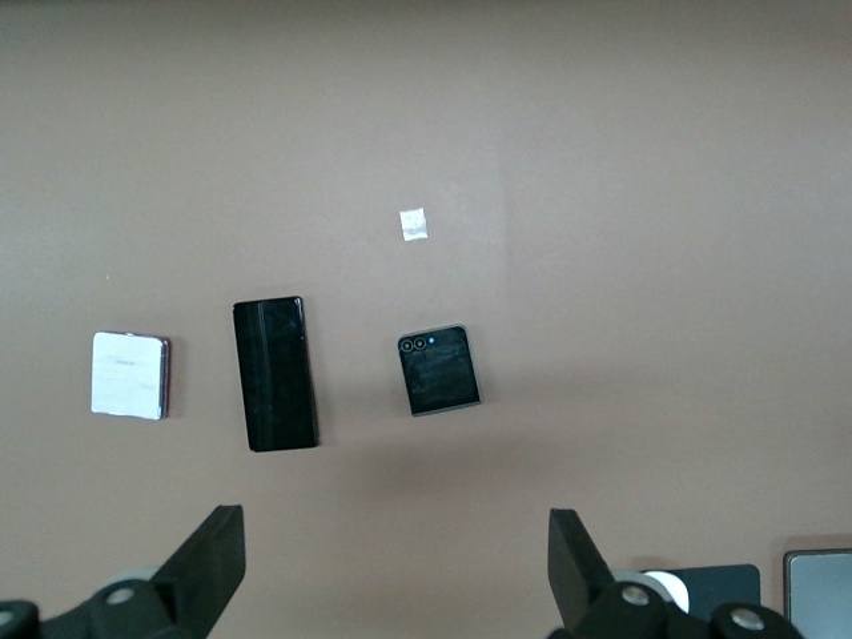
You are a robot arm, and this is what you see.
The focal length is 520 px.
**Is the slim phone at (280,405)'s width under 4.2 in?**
Yes

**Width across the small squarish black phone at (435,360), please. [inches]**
~2.7 in

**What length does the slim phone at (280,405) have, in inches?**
~6.0 in

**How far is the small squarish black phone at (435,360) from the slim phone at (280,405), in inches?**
~6.5 in

